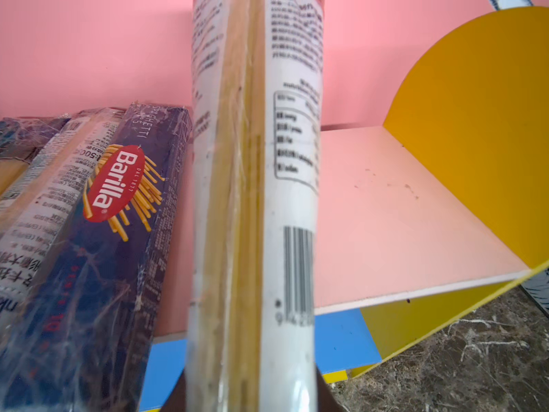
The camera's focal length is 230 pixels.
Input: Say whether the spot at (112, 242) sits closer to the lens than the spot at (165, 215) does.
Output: Yes
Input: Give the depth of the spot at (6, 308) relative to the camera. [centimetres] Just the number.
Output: 12
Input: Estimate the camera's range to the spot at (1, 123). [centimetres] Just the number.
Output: 22
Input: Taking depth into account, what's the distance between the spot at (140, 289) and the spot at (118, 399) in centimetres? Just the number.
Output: 5
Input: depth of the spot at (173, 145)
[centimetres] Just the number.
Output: 21
